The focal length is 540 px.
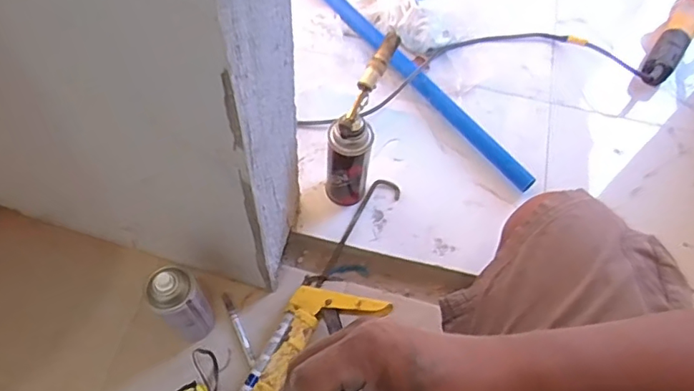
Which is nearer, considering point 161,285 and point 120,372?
point 161,285

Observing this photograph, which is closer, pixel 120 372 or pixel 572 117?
pixel 120 372

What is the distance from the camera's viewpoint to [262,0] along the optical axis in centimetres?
45.1

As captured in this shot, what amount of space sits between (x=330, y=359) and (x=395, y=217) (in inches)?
23.73

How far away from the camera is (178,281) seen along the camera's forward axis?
0.676 metres

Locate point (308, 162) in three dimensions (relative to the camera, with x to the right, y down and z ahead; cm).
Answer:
(-6.8, -5.7, 93.7)

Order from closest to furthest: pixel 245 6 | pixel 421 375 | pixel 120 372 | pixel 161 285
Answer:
pixel 421 375
pixel 245 6
pixel 161 285
pixel 120 372

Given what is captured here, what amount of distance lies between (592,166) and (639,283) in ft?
1.829

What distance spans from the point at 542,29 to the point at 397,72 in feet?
1.173

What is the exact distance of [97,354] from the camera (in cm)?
80.3

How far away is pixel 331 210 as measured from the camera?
0.903m

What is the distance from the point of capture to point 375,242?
0.868 meters

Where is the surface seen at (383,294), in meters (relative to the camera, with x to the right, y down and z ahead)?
(0.057, 0.156, 0.849)

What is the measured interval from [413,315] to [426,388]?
21.57 inches

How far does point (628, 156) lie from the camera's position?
0.960 meters

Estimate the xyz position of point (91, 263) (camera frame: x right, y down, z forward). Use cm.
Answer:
(-40.0, 10.7, 84.2)

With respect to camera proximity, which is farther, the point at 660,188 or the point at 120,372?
the point at 660,188

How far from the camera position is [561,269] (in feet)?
1.563

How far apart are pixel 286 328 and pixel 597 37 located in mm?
931

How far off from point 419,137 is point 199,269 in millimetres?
439

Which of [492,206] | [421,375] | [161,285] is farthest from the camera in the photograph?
[492,206]

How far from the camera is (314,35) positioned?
1.062m

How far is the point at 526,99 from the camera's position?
1009mm
